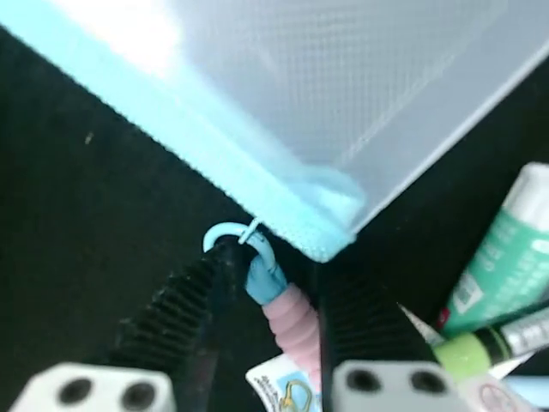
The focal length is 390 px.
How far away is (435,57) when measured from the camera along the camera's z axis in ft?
0.313

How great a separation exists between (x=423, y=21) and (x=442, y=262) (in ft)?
0.234

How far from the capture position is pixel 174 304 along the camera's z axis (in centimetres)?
9.9

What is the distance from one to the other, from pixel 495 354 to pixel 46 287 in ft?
0.464

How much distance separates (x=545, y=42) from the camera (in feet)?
0.302

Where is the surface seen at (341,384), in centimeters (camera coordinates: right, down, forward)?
(1.4, 3.5, 7.5)

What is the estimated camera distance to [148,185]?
0.116 metres

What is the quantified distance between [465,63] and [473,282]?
0.199ft

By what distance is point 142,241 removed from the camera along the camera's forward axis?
12.5 centimetres

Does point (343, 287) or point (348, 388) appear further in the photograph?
point (343, 287)

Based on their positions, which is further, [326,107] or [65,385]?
[326,107]

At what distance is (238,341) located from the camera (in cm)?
14.2

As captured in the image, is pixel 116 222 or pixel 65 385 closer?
pixel 65 385

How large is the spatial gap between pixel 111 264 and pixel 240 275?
0.044 m

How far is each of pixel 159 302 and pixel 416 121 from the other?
0.081 m

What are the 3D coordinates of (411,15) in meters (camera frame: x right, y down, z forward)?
(0.033, -0.044, 0.092)

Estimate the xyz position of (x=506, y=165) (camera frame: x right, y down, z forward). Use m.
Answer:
(0.066, -0.010, 0.108)

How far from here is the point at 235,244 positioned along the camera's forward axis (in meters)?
0.121

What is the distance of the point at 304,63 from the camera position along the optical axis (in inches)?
3.84

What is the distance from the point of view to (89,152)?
0.367 feet

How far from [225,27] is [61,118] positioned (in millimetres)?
52
